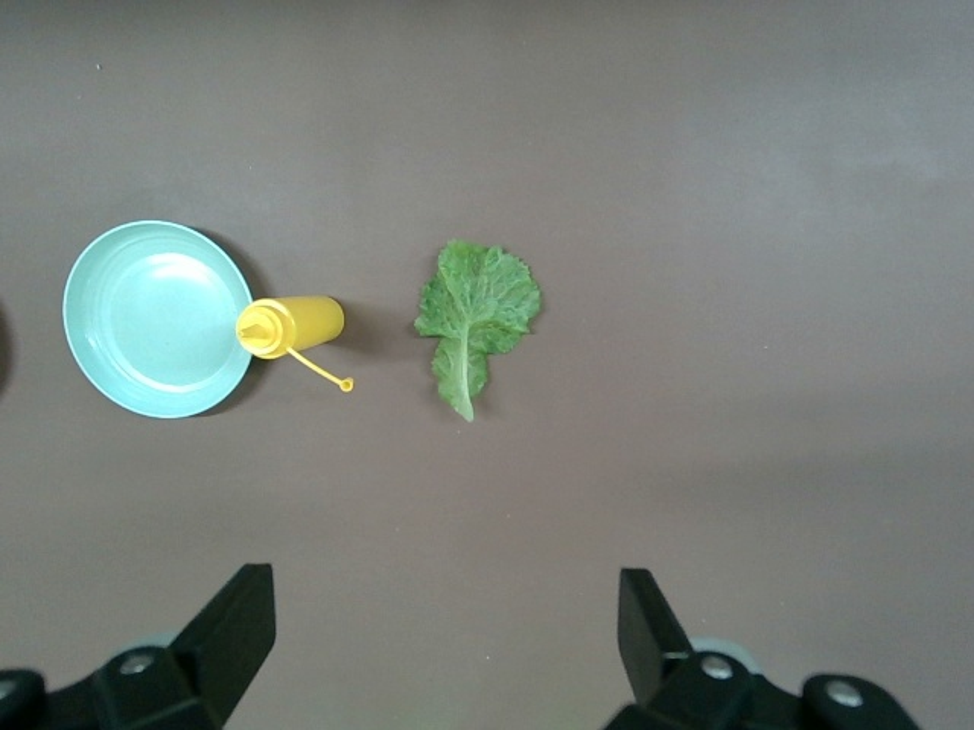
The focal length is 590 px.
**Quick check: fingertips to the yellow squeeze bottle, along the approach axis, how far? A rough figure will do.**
0.30 m more.

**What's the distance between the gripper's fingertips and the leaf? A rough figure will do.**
I estimate 0.43 m.

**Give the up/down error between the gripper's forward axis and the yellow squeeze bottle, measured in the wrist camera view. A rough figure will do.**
The yellow squeeze bottle is 0.06 m up.

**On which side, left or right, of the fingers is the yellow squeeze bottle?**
Easy: left.

